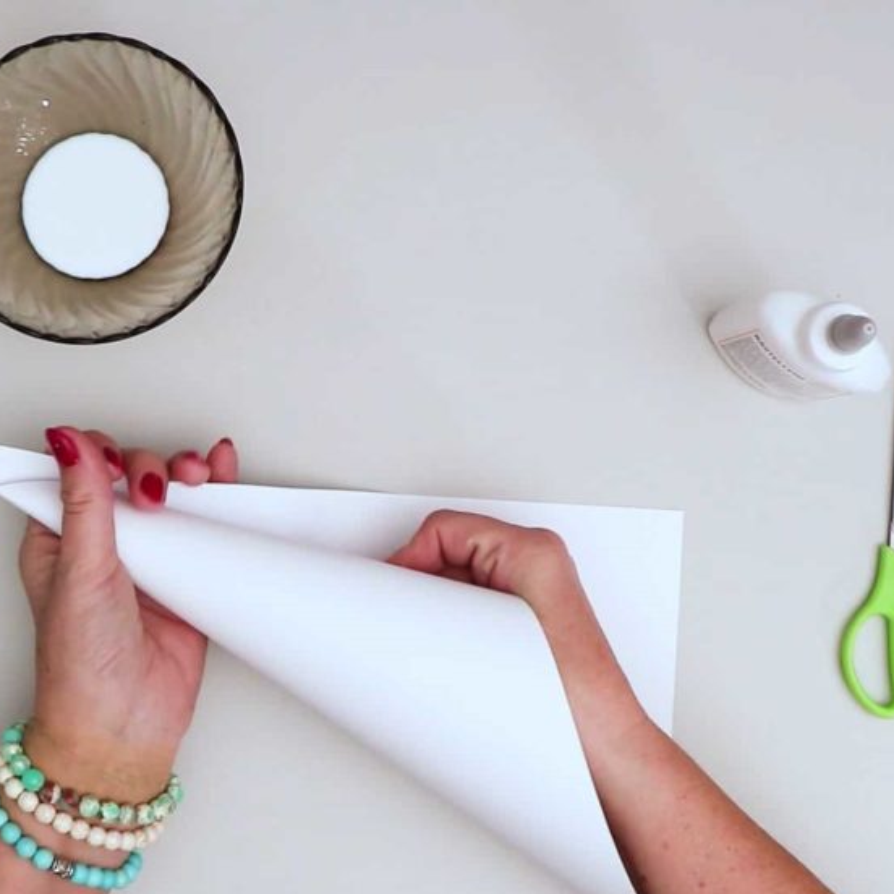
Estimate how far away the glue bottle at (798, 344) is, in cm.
69.5
